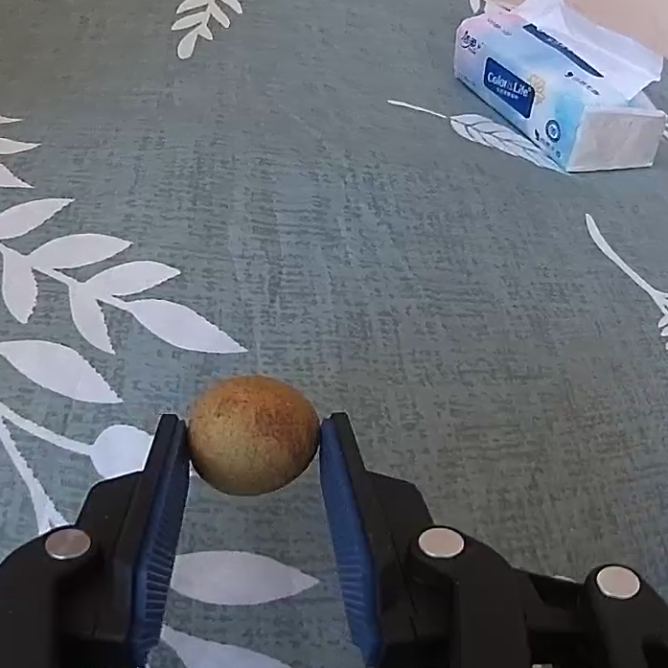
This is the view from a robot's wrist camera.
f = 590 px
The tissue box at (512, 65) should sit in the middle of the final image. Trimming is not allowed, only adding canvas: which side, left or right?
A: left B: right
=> B: right
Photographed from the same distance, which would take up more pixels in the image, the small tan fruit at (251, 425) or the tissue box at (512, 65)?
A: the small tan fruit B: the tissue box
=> B: the tissue box
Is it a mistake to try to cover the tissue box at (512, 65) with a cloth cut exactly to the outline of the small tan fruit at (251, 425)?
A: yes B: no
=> A: yes
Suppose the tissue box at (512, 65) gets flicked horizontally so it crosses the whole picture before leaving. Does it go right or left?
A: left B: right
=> A: left
